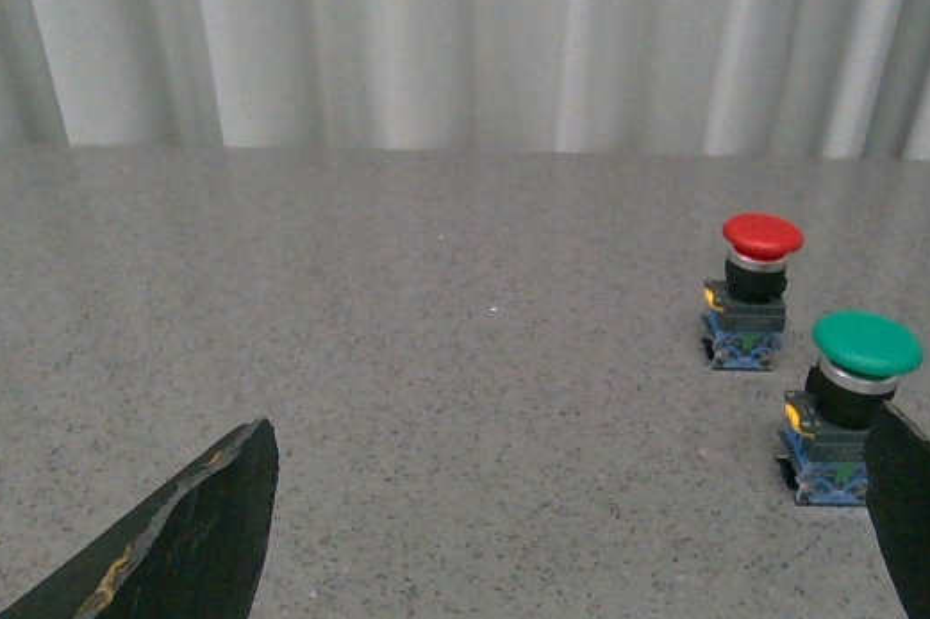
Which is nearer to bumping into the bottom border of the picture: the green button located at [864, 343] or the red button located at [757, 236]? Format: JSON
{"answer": "the green button"}
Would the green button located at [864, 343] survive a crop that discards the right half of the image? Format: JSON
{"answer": "no"}
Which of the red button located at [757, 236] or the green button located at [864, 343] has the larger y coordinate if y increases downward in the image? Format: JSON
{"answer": "the green button"}
